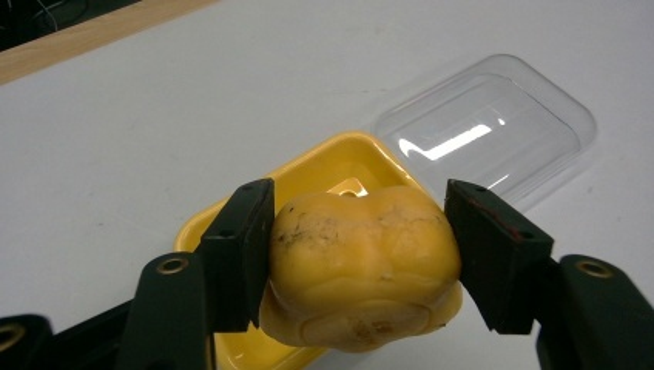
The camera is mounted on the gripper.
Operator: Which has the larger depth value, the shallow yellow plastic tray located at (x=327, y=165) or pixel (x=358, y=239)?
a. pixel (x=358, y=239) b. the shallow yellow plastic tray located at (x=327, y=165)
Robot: b. the shallow yellow plastic tray located at (x=327, y=165)
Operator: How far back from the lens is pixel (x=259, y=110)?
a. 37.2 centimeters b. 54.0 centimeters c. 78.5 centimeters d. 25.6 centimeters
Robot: d. 25.6 centimeters
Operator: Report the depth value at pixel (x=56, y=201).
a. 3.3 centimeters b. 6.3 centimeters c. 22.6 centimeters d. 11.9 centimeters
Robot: c. 22.6 centimeters
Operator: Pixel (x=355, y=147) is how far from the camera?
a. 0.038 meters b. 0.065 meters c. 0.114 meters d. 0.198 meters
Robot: d. 0.198 meters
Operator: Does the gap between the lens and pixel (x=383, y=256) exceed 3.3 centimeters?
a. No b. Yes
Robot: b. Yes
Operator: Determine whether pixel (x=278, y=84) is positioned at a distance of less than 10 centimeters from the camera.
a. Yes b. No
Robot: b. No
